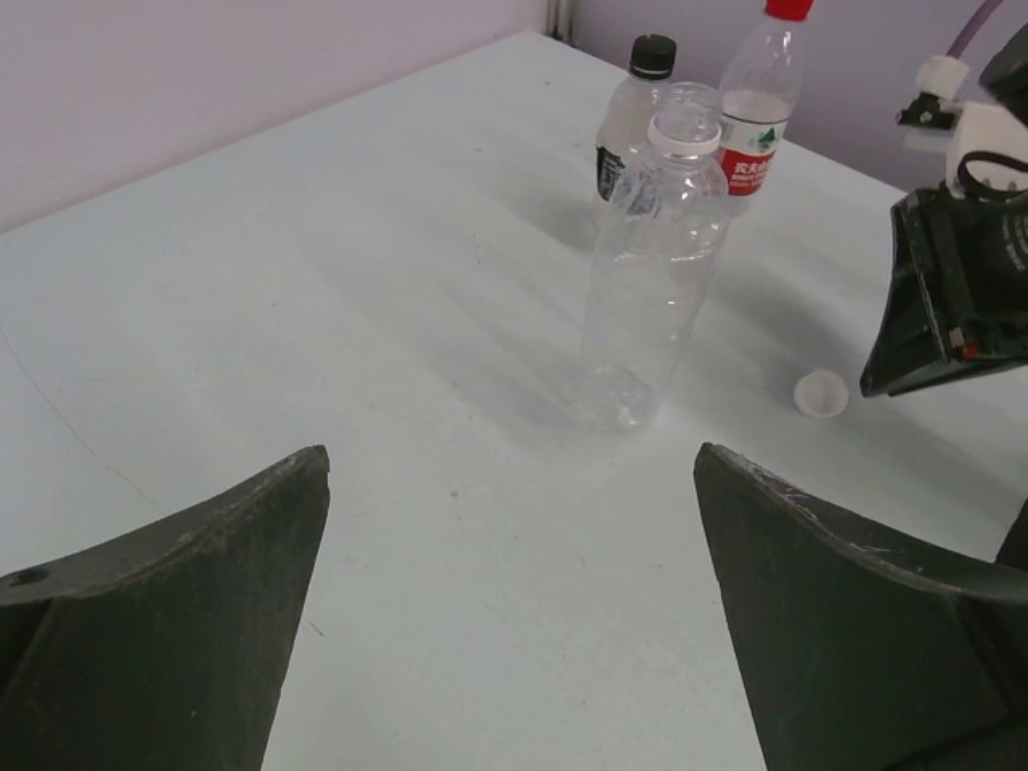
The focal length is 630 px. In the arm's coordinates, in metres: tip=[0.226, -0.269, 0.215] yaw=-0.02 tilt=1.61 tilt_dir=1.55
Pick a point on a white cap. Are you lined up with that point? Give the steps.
White cap: at (823, 394)
Going straight down, the gripper lands at: (506, 708)
Offset right in the picture ≈ 0.216 m
Offset up in the picture ≈ 0.195 m
Picture right, in the arm's axes = (cos(yaw), sin(yaw)) = (cos(-0.02), sin(-0.02)) = (1.000, -0.020)
Picture up, in the arm's axes = (-sin(yaw), cos(yaw)) = (0.020, 1.000)
Move = offset right · picture right + offset up · picture up = 0.216 · (1.000, -0.020) + 0.195 · (0.020, 1.000) = (0.220, 0.191) m
Target = tip + move = (0.226, -0.269) + (0.220, 0.191) = (0.446, -0.078) m
Distance to move = √(0.220² + 0.191²) = 0.291 m
Lined up (within 0.02 m)? 0.291 ≥ 0.02, so no
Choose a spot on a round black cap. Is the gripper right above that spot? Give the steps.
Round black cap: at (654, 52)
Going straight down, the gripper lands at: (506, 708)
Offset right in the picture ≈ 0.096 m
Offset up in the picture ≈ 0.359 m
Picture right, in the arm's axes = (cos(yaw), sin(yaw)) = (cos(-0.02), sin(-0.02)) = (1.000, -0.020)
Picture up, in the arm's axes = (-sin(yaw), cos(yaw)) = (0.020, 1.000)
Move = offset right · picture right + offset up · picture up = 0.096 · (1.000, -0.020) + 0.359 · (0.020, 1.000) = (0.103, 0.357) m
Target = tip + move = (0.226, -0.269) + (0.103, 0.357) = (0.329, 0.088) m
Distance to move = √(0.103² + 0.357²) = 0.372 m
Lined up (within 0.02 m)? 0.372 ≥ 0.02, so no
